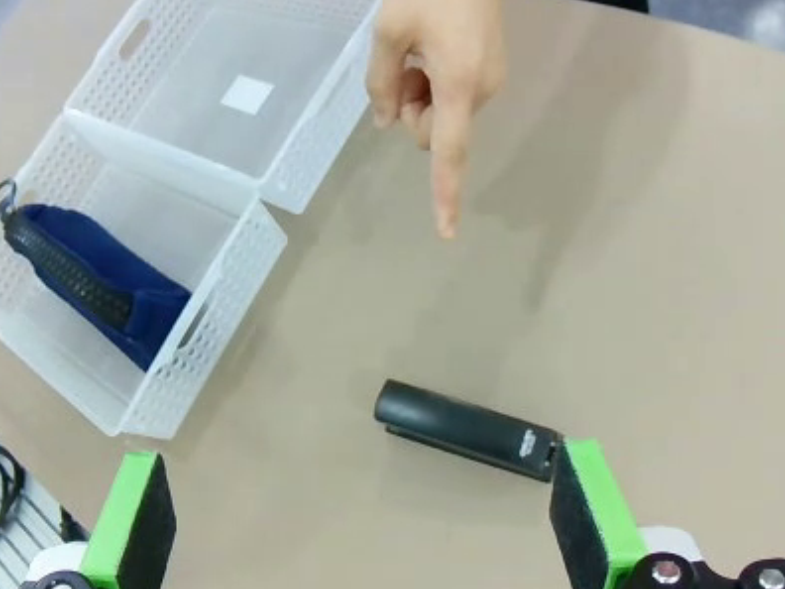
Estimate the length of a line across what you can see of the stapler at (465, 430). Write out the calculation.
True size ≈ 3.3 cm
Opposite edges: (458, 456), (474, 404)
Apparent size = √((474 − 458)² + (456 − 404)²) = 54 px
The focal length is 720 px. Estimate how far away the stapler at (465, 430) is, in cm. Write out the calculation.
Depth = focal length × true size ÷ apparent size = 720 × 3.3 ÷ 54 = 44.0 cm
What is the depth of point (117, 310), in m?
0.53
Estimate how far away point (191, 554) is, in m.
0.51
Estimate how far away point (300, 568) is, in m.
0.47
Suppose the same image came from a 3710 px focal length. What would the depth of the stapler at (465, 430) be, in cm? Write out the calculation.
Depth = focal length × true size ÷ apparent size = 3710 × 3.3 ÷ 54 = 226.7 cm
